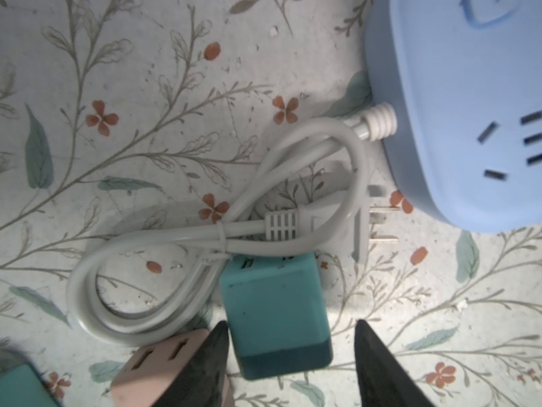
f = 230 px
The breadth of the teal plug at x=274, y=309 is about 39 mm.
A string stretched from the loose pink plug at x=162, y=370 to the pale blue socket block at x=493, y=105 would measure 155 mm.
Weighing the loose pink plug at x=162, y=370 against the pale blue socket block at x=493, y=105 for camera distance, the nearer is the pale blue socket block.
